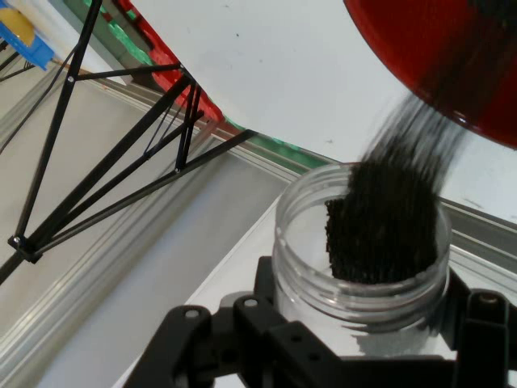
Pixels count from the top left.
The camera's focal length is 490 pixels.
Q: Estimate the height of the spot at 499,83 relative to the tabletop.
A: about 0.038 metres
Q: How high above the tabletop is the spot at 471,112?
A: about 0.056 metres
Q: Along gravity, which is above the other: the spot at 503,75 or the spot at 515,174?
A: the spot at 503,75
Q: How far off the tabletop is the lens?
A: about 0.188 metres
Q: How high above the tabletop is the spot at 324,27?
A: about 0.000 metres
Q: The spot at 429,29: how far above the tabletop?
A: about 0.037 metres
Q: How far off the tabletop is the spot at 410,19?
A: about 0.040 metres
